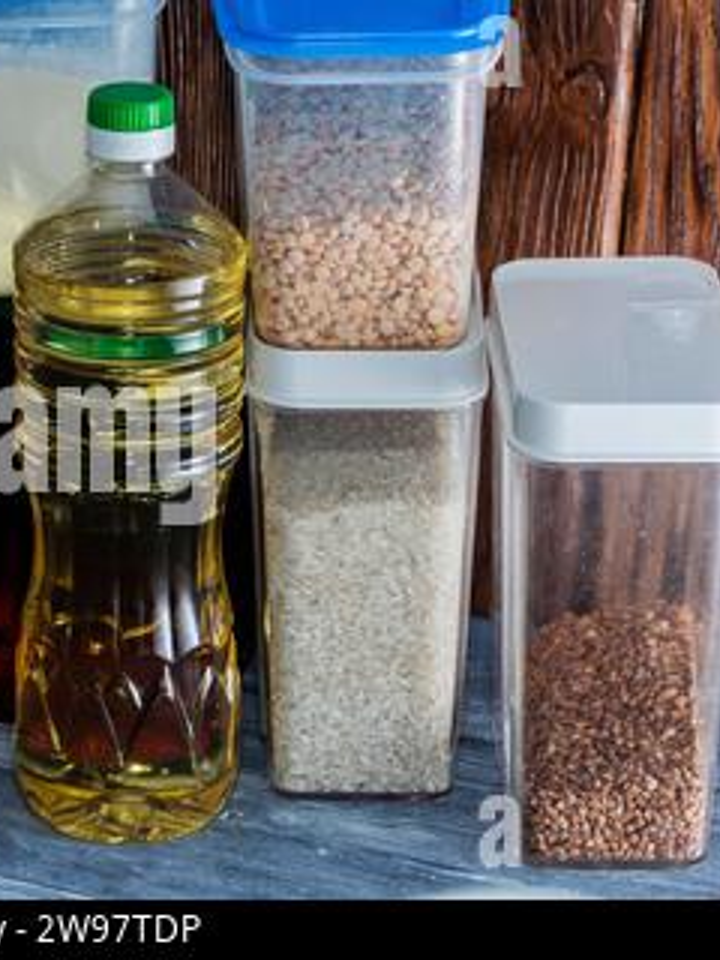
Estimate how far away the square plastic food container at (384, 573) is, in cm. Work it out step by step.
Opposite edges: (368, 352), (384, 794)
Actual span ≈ 16.0 cm
Span in the image = √((384 − 368)² + (794 − 352)²) = 442 px
Focal length ≈ 3480 px
Distance = focal length × actual span / span in the image = 3480 × 16.0 / 442 = 126.0 cm
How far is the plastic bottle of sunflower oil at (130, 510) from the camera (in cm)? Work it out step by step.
Opposite edges: (130, 80), (130, 844)
Actual span ≈ 27.8 cm
Span in the image = 844 − 80 = 764 px
Distance = focal length × actual span / span in the image = 3480 × 27.8 / 764 = 126.6 cm
